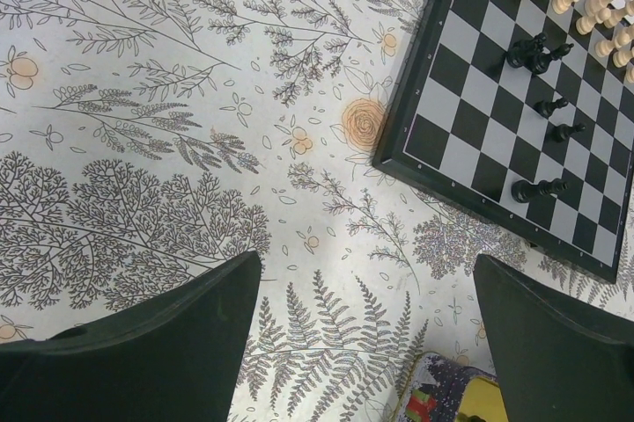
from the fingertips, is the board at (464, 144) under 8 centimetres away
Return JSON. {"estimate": false}
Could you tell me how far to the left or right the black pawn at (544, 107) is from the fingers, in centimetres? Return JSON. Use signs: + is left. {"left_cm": -15.1}
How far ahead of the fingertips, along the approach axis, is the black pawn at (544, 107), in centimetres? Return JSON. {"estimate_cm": 20.4}
